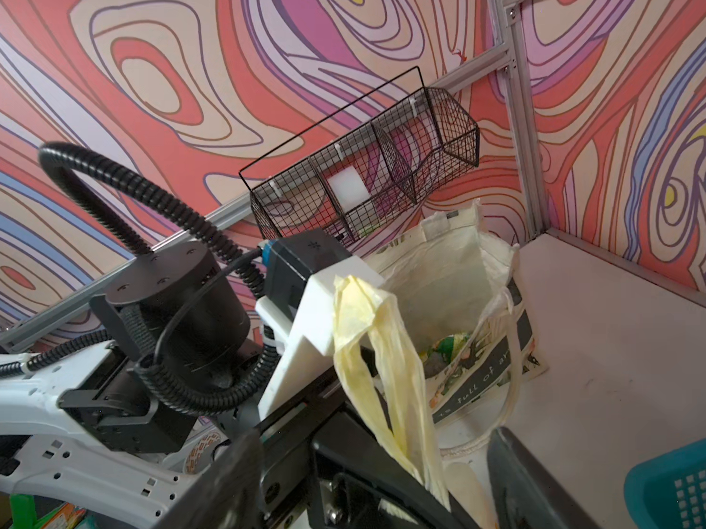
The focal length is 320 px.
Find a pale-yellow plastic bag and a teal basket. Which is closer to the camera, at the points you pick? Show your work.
Pale-yellow plastic bag: at (368, 316), depth ≈ 11.1 cm
Teal basket: at (704, 476), depth ≈ 28.3 cm
Comparison: 11.1 < 28.3
Closer to the camera: pale-yellow plastic bag
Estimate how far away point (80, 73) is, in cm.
45.5
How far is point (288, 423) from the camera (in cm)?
15.4
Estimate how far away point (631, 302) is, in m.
0.53
